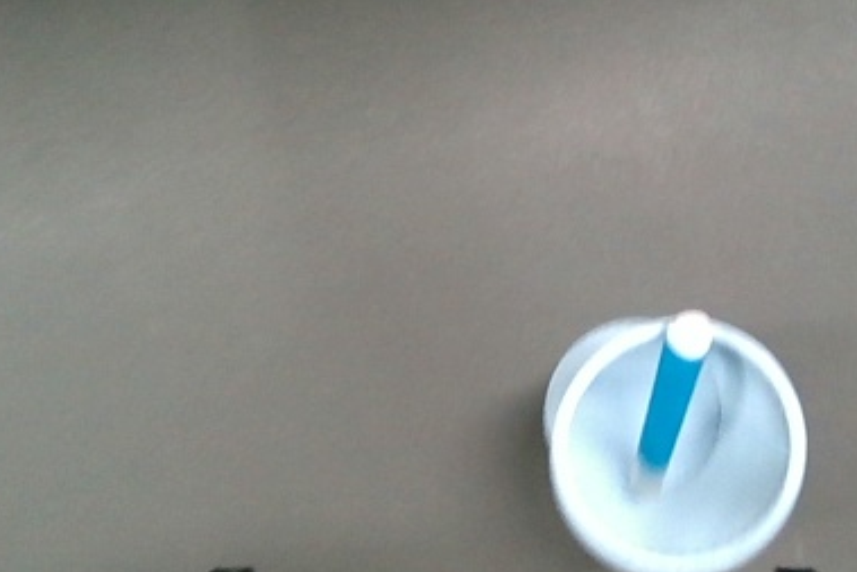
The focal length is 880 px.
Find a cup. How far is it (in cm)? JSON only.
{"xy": [742, 491], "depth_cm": 34.2}
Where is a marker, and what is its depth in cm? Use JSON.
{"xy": [670, 401], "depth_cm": 31.0}
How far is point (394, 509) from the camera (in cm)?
39.1
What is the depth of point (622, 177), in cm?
40.4
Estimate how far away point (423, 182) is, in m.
0.396
